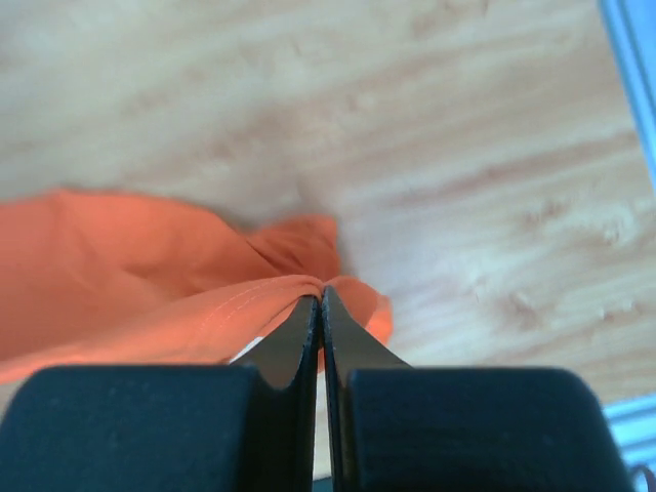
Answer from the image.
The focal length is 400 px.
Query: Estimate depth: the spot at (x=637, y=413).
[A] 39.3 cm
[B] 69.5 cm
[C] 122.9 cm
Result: [A] 39.3 cm
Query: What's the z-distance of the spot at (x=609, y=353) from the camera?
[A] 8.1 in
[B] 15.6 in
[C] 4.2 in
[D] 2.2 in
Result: [B] 15.6 in
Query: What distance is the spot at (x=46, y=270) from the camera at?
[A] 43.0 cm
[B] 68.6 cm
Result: [A] 43.0 cm
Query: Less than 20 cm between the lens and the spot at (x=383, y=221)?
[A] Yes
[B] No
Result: [B] No
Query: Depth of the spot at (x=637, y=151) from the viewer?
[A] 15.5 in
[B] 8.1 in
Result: [A] 15.5 in
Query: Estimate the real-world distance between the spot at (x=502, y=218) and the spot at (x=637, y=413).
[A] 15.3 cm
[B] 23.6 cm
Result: [B] 23.6 cm
